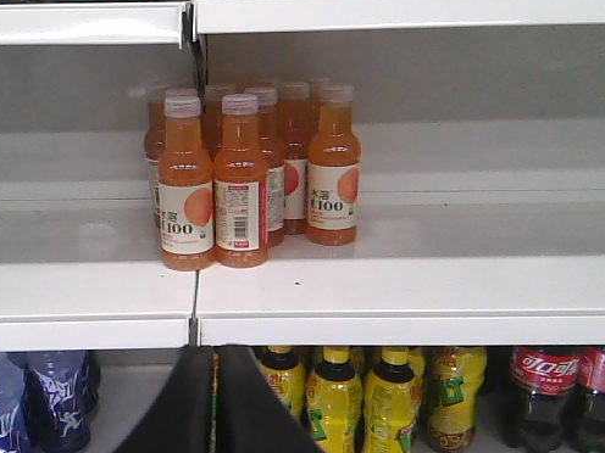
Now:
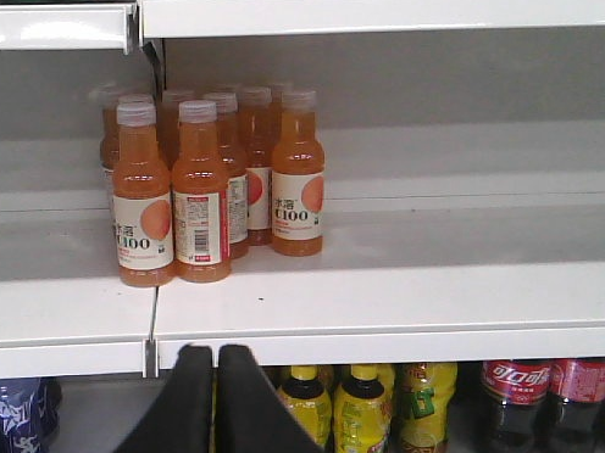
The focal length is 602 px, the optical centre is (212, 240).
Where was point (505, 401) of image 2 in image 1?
[534, 391]
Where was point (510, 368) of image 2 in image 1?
[539, 358]
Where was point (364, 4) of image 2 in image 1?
[402, 2]
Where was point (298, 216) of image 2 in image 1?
[333, 206]
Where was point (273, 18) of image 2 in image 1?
[317, 15]
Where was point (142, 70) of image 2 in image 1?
[185, 65]
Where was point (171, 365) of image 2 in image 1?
[211, 343]
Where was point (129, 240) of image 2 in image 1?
[173, 226]
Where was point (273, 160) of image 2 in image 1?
[310, 152]
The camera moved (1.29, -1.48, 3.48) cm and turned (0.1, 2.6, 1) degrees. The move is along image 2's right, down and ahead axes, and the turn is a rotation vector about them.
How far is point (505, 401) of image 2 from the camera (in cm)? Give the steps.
Match in image 1: (534, 391)
Lens distortion: small
Without the rotation = (534, 391) rotated by (-0.1, -2.6, -1) degrees = (502, 383)
Disparity in y = 383 − 401 = -18 px
Pixels from centre = 383 − 240 = 143 px
Depth = (focal length × move down − pixels from centre × move ahead) / disparity = (602 × (-1.48) − 143 × 3.48) / (-18) = (-890.96 − 497.64) / (-18) = -1388.6 / (-18) = 77.1 cm
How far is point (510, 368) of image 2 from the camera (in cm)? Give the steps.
Match in image 1: (539, 358)
Lens distortion: small
Without the rotation = (539, 358) rotated by (-0.1, -2.6, -1) degrees = (507, 351)
Disparity in y = 351 − 368 = -17 px
Pixels from centre = 351 − 240 = 111 px
Depth = (focal length × move down − pixels from centre × move ahead) / disparity = (602 × (-1.48) − 111 × 3.48) / (-17) = (-890.96 − 386.28) / (-17) = -1277.24 / (-17) = 75.1 cm
